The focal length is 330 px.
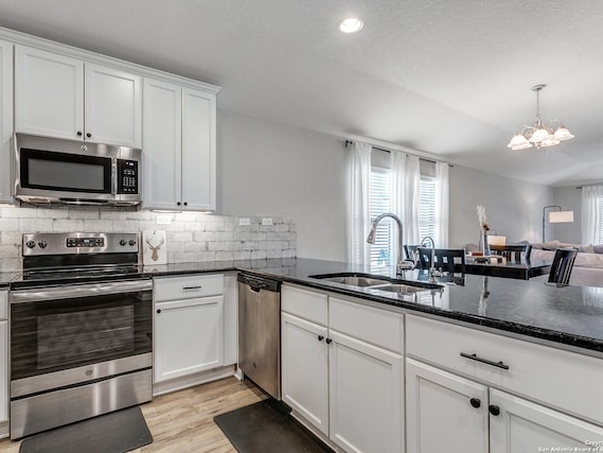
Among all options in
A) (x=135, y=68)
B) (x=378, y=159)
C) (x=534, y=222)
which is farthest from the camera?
(x=534, y=222)

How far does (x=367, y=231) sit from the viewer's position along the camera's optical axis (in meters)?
4.47

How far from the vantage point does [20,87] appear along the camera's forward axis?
2.03m

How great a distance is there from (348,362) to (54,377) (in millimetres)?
1769

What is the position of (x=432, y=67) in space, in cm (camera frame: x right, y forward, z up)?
(107, 273, 130)

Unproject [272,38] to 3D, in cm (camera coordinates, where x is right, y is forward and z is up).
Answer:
(-20, 226, 129)

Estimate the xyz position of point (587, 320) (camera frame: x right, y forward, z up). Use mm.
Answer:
(900, 1071, -297)

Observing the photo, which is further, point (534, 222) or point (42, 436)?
point (534, 222)

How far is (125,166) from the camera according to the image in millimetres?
2366

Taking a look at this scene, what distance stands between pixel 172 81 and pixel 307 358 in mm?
2314

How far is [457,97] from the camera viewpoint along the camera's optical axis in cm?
337

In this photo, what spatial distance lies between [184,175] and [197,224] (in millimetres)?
529

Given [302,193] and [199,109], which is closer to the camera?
[199,109]

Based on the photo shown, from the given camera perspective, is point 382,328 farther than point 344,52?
No

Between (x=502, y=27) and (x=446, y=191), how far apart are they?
12.2ft

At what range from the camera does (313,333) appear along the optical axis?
1881 millimetres

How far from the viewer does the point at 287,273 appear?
231 cm

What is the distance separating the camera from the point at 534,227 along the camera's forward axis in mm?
8603

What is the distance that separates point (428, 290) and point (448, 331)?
18.3 inches

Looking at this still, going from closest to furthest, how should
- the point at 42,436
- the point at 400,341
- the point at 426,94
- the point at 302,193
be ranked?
the point at 400,341
the point at 42,436
the point at 426,94
the point at 302,193

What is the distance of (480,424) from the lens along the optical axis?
3.72 feet

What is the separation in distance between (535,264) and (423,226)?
185 centimetres

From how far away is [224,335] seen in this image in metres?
2.64
